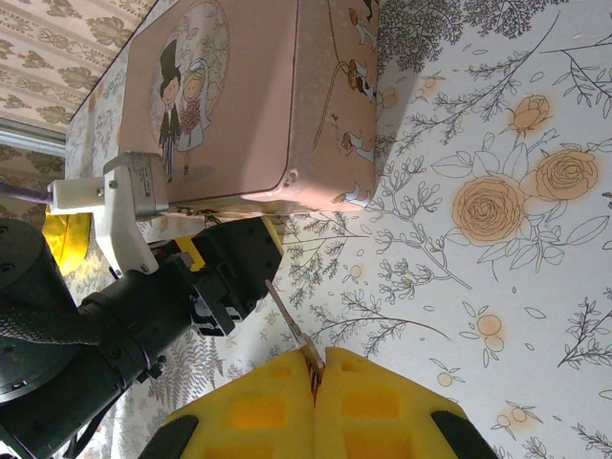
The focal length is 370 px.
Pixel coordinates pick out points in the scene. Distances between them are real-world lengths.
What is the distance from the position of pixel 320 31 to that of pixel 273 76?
3.9cm

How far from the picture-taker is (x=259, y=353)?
12.87 inches

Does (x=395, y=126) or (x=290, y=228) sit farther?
(x=290, y=228)

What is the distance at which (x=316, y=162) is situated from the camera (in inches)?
8.52

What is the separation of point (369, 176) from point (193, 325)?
158 mm

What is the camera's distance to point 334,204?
24.9 centimetres

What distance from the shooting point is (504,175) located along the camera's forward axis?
209 millimetres

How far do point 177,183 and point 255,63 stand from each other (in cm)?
10.7

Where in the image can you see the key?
[292, 323]

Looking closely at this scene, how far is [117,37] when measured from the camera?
61.7 centimetres

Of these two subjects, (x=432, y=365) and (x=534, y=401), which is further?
(x=432, y=365)

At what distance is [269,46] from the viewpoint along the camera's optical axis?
0.224 metres

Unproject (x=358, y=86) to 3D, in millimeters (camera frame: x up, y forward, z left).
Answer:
(96, 250, -33)

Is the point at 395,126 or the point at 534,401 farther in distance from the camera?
the point at 395,126

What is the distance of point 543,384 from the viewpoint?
18.7cm

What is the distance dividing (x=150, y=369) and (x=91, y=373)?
0.040m

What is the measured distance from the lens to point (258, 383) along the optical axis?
2.90 inches

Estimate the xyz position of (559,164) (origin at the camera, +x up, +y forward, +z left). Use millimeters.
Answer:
(33, 192, -130)
